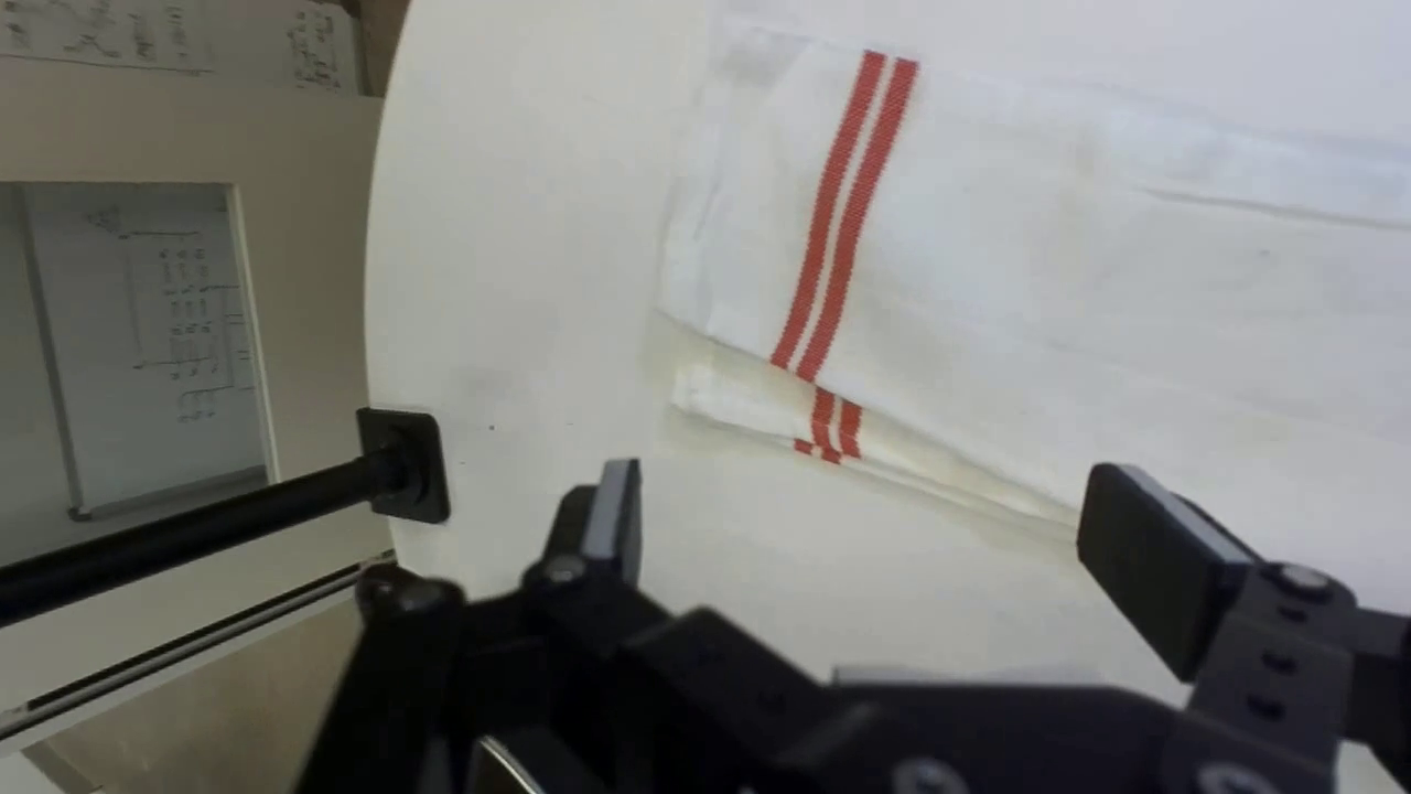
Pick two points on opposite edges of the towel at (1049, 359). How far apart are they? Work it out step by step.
Physical size ≈ 16.2 cm
Edges: (1019, 513), (1104, 93)
Size in the image = sqrt((1104 - 1019)^2 + (513 - 93)^2) = 429 px
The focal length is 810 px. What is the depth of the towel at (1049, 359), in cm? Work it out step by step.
Distance = focal length * physical size / size in the image = 810 * 16.2 / 429 = 30.6 cm
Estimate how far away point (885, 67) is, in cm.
32.8
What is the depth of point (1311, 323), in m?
0.267
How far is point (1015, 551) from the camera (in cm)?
33.7
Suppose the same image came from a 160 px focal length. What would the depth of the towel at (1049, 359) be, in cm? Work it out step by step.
Distance = focal length * physical size / size in the image = 160 * 16.2 / 429 = 6.0 cm
